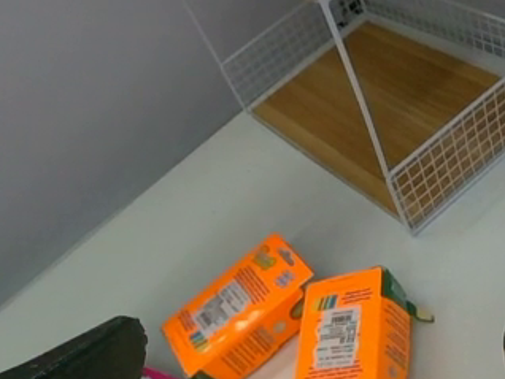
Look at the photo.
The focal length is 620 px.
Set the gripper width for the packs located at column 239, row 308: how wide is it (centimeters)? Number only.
8
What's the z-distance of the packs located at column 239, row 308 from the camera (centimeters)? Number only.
52
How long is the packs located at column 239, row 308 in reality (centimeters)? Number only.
13
